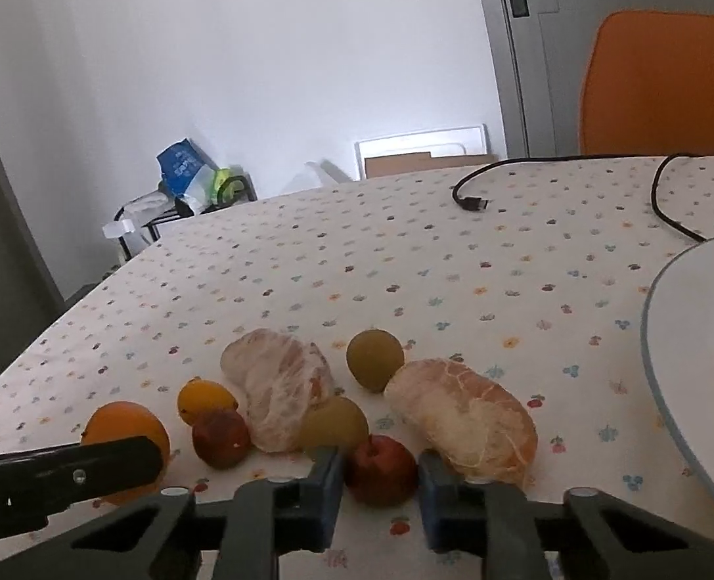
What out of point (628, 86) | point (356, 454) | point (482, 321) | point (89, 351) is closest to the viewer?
point (356, 454)

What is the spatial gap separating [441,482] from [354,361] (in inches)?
4.57

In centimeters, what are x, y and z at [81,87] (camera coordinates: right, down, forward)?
(-128.5, -97.5, 189.0)

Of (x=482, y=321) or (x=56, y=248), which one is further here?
(x=56, y=248)

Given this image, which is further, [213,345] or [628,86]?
[628,86]

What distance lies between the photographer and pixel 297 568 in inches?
5.55

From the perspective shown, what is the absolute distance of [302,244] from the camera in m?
0.39

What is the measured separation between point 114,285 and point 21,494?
14.71 inches

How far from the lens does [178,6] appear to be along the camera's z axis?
1604mm

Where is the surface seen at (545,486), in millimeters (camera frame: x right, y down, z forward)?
(62, 64, 145)

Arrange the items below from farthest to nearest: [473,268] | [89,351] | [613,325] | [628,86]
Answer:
[628,86] → [89,351] → [473,268] → [613,325]

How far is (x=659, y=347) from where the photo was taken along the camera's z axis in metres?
0.14

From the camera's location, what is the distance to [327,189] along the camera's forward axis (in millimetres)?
509

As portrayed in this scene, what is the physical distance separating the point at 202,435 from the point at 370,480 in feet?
0.26

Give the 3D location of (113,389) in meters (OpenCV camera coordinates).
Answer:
(-0.151, 0.058, 0.272)

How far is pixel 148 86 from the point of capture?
1817 millimetres

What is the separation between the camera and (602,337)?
200mm

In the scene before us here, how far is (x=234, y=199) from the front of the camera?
6.037 ft

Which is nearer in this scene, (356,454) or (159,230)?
(356,454)

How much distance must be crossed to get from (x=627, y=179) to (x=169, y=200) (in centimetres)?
186.3

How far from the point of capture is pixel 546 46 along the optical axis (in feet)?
4.38

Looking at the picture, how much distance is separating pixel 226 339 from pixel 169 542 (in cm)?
22.5

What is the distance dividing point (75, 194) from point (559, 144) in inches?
88.08
